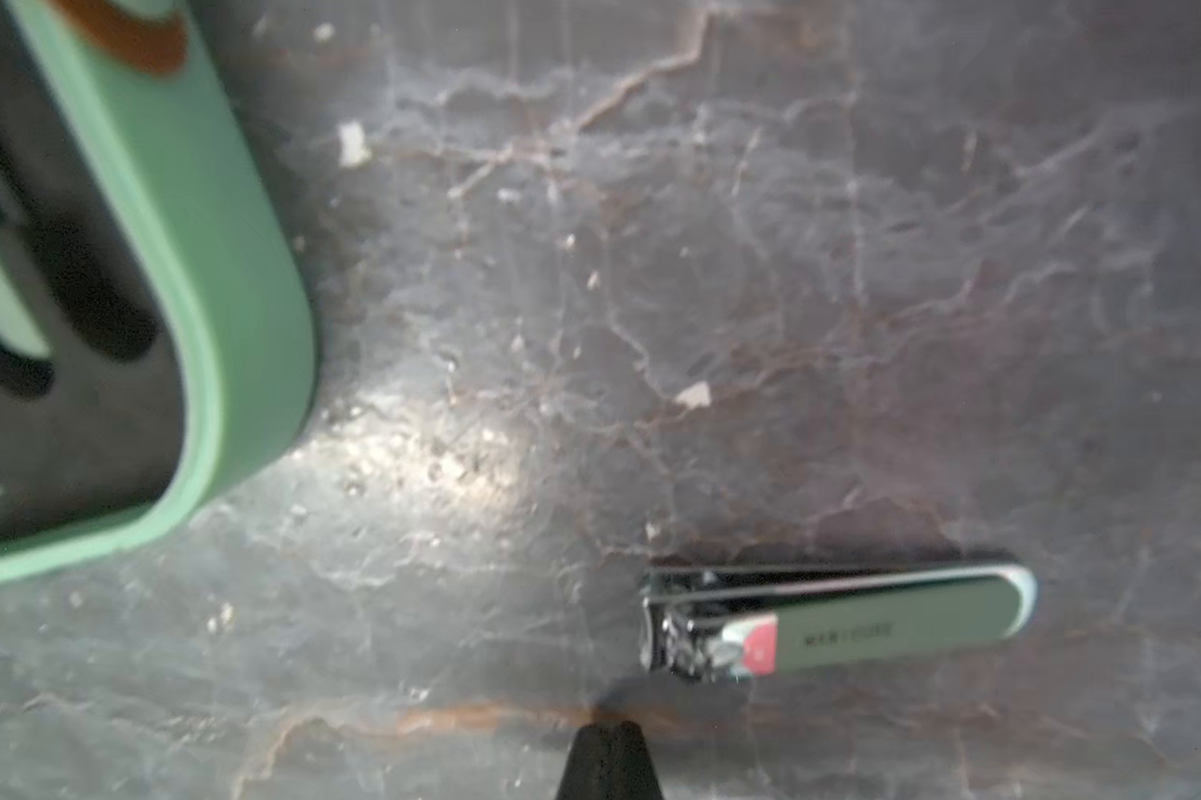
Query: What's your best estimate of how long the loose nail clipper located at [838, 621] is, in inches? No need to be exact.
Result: 2
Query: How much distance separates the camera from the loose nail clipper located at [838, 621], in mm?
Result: 77
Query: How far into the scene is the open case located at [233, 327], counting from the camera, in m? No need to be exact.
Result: 0.07
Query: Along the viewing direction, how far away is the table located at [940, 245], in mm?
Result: 68
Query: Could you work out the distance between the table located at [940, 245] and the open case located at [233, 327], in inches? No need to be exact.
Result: 3
